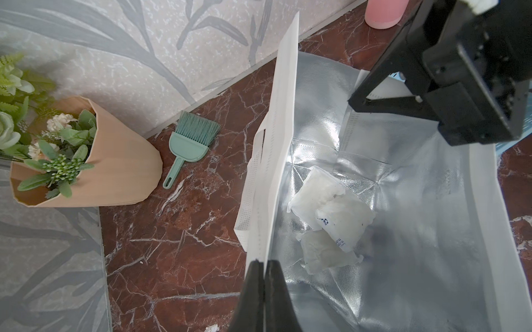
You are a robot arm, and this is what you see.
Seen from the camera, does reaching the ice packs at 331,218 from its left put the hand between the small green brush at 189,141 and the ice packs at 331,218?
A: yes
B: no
A: yes
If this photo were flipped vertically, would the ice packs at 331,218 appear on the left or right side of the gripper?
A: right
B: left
A: right
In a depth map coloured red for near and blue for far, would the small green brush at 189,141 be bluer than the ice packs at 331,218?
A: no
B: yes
B: yes
